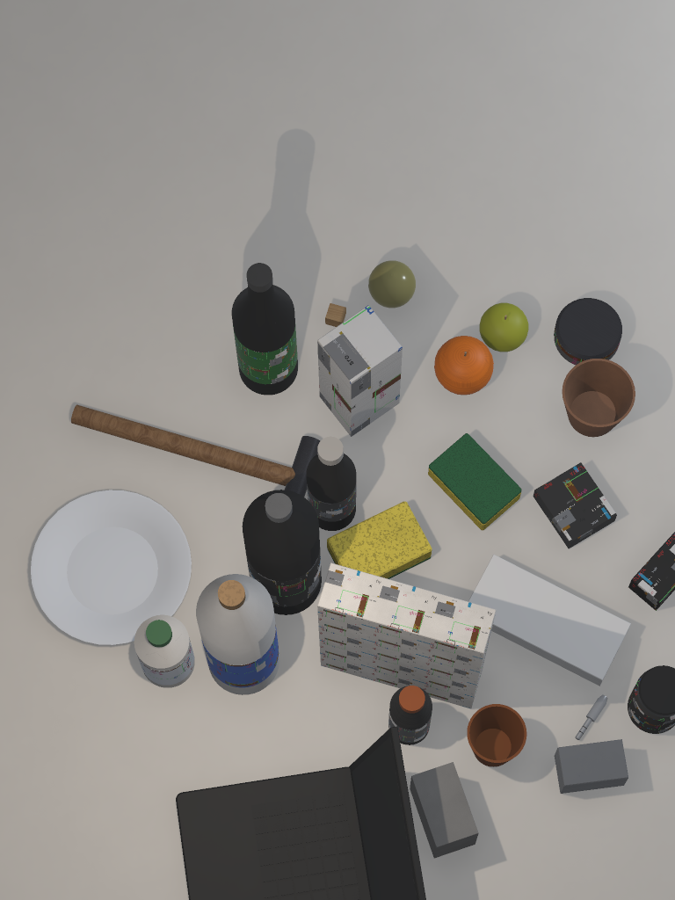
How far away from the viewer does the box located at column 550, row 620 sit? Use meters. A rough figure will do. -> 2.8
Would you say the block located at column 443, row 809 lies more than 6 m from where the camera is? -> no
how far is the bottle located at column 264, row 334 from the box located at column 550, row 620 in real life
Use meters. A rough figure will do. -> 0.5
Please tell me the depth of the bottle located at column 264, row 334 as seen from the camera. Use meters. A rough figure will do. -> 2.8
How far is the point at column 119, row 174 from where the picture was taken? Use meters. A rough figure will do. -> 3.0
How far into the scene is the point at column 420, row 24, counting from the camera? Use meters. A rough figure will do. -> 3.1
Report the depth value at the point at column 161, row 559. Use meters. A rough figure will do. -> 2.9
